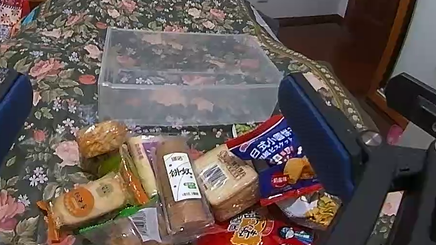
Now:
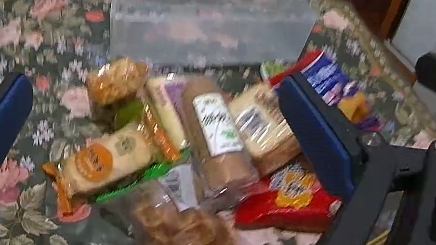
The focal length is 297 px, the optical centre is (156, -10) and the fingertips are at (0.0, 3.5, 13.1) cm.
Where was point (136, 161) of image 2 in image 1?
[113, 203]
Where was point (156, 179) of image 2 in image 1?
[127, 217]
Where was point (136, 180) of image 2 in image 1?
[112, 218]
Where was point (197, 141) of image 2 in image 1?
[164, 189]
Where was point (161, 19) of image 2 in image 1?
[146, 86]
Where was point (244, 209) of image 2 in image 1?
out of view
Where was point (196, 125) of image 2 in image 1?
[165, 176]
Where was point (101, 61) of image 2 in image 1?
[91, 120]
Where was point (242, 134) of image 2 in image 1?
[203, 185]
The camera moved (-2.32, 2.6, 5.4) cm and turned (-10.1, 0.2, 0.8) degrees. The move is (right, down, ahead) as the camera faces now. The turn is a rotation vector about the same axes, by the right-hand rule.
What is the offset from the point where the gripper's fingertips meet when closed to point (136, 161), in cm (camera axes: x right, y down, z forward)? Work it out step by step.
Match in image 1: (113, 203)
Lens distortion: too large to triangulate
Depth ≈ 19.5 cm
Right of the camera ≈ -1.5 cm
Down from the camera ≈ 12.8 cm
Offset = (right, down, depth) - fingertips = (-1.5, 12.8, 19.5) - (0.0, 3.5, 13.1) = (-1.5, 9.3, 6.4) cm
Between the fingers? no
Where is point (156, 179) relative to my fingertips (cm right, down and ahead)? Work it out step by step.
Match in image 1: (127, 217)
Lens distortion: too large to triangulate
Depth ≈ 17.4 cm
Right of the camera ≈ 0.0 cm
Down from the camera ≈ 13.0 cm
Offset = (right, down, depth) - fingertips = (0.0, 13.0, 17.4) - (0.0, 3.5, 13.1) = (0.0, 9.5, 4.3) cm
Between the fingers? no
